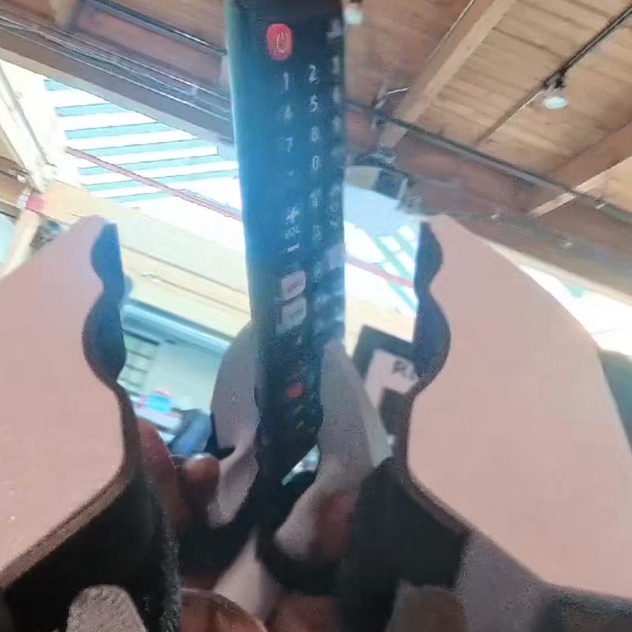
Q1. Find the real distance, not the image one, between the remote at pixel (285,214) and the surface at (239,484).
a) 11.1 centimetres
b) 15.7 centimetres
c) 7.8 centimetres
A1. a

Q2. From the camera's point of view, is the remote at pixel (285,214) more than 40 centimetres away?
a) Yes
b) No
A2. b

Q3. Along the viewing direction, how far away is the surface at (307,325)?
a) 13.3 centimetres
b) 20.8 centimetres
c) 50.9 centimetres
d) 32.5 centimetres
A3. b

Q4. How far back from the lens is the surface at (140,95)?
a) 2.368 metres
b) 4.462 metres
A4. b

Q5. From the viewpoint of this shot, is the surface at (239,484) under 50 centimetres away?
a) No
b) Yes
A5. b

